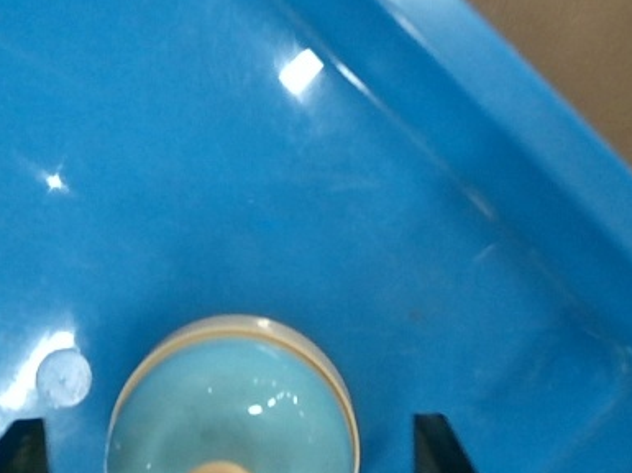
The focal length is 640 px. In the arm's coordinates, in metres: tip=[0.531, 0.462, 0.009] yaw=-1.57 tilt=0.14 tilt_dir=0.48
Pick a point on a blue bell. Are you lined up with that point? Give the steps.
Blue bell: pixel (232, 457)
Spot straight below the gripper: (230, 429)
Gap right in the picture ≈ 0.003 m
Gap up in the picture ≈ 0.004 m
Picture right, in the arm's axes = (cos(yaw), sin(yaw)) = (cos(-1.57), sin(-1.57)) = (0.001, -1.000)
Picture up, in the arm's axes = (-sin(yaw), cos(yaw)) = (1.000, 0.001)
Move = gap right × picture right + gap up × picture up = 0.003 × (0.001, -1.000) + 0.004 × (1.000, 0.001) = (0.004, -0.003) m
Goal = tip + move = (0.531, 0.462) + (0.004, -0.003) = (0.535, 0.459) m
Distance to move = √(0.004² + (-0.003)²) = 0.005 m
Lined up (within 0.02 m)? 0.005 < 0.02, so yes
